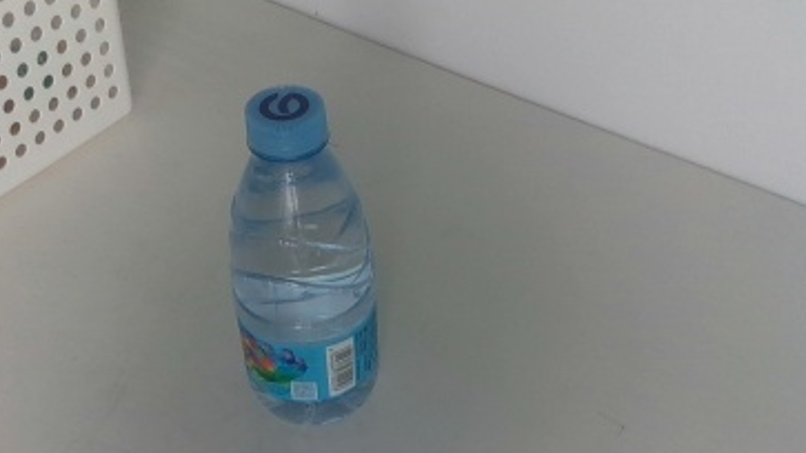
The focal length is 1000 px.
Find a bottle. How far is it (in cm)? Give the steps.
Pixel: (298, 265)
Edges: (232, 257), (374, 249)
Size in pixels = sqrt((374 - 232)**2 + (257 - 249)**2) = 142 px
Real size ~ 6.0 cm
Depth = focal length * real size / size in pixels = 1000 * 6.0 / 142 = 42.3 cm
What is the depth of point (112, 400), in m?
0.50
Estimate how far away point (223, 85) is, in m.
0.71
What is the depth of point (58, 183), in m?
0.63
